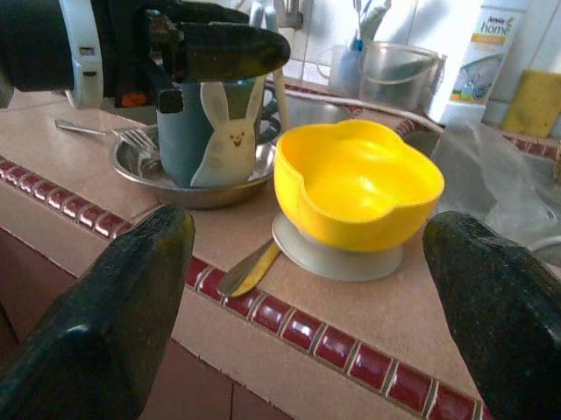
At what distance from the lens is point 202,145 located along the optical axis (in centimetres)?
25.5

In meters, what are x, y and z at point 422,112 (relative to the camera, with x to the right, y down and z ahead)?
(0.232, -0.153, 0.572)

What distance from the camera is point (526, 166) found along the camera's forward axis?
49.9 centimetres

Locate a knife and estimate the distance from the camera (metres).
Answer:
(250, 267), 0.229 metres

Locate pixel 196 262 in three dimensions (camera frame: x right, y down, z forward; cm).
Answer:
(-5.5, 3.8, 23.3)

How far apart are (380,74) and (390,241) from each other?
42.1 centimetres

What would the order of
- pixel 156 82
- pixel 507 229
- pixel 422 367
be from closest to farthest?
pixel 156 82, pixel 422 367, pixel 507 229

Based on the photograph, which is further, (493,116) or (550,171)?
(493,116)

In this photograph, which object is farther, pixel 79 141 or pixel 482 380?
pixel 79 141

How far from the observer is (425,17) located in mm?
582

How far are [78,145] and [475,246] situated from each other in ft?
1.29

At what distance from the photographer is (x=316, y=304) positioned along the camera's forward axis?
0.21 m

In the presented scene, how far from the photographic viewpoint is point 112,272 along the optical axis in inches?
2.52

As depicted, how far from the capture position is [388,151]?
27.4cm

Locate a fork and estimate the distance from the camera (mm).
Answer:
(137, 139), 319 mm

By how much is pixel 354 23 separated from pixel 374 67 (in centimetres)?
14.5

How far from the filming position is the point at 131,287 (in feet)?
0.20

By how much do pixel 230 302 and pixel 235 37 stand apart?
0.15m

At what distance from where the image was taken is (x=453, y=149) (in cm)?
50.8

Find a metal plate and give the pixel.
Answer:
(197, 187)
